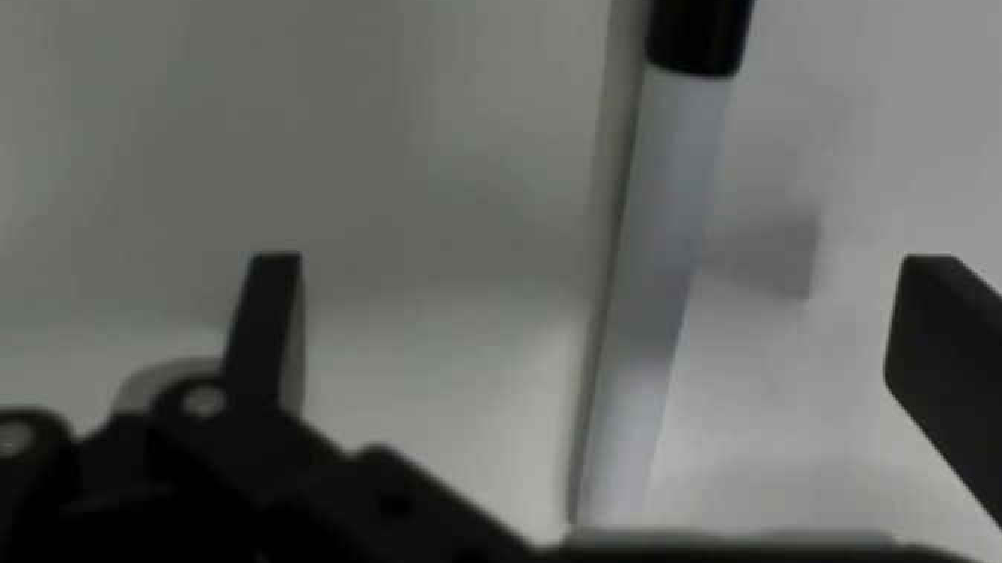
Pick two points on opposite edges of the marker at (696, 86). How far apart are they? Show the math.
Actual size ≈ 1.2 cm
Edge pixels: (644, 76), (725, 92)
Apparent size = √((725 - 644)² + (92 - 76)²) = 83 px
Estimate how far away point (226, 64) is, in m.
0.155
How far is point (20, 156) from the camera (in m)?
0.156
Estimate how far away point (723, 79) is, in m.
0.155
